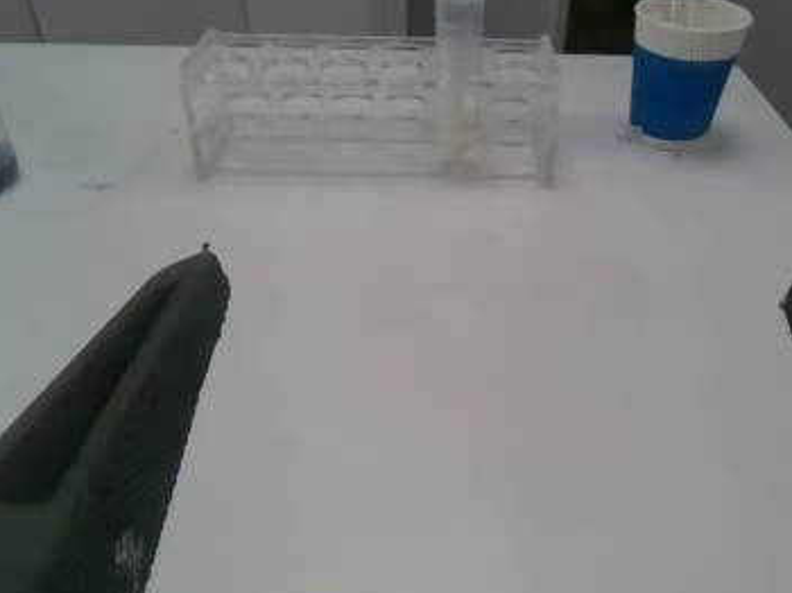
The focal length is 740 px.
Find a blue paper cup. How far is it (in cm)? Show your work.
Position in the image: (684, 57)
Endpoints: (686, 140), (693, 12)
Size in the image = √((693 − 686)² + (140 − 12)²) = 128 px
Actual size ≈ 8.9 cm
Depth = focal length × actual size ÷ size in the image = 740 × 8.9 ÷ 128 = 51.5 cm
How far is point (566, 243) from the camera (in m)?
0.439
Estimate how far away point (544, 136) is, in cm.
48.6
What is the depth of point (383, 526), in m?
0.286
